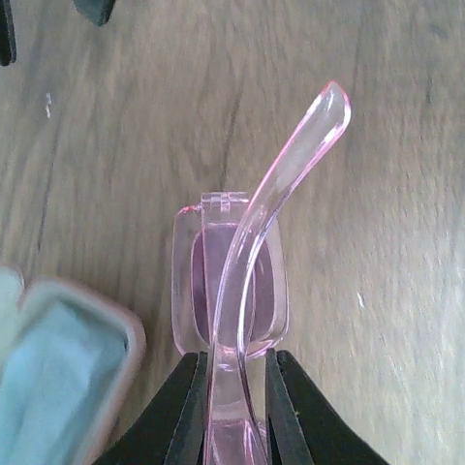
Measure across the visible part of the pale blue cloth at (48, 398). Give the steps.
Physical size ~ 5.3 cm
Endpoints: (2, 376), (92, 420)
Size in pixels = sqrt((92 - 2)**2 + (420 - 376)**2) = 100 px
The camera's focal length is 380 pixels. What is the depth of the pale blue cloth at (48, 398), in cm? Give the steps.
Depth = focal length * physical size / size in pixels = 380 * 5.3 / 100 = 20.1 cm
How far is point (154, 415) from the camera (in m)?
0.062
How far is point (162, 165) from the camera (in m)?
0.207
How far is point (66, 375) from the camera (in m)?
0.184
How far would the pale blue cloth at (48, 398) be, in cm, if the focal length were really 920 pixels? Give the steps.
Depth = focal length * physical size / size in pixels = 920 * 5.3 / 100 = 48.8 cm
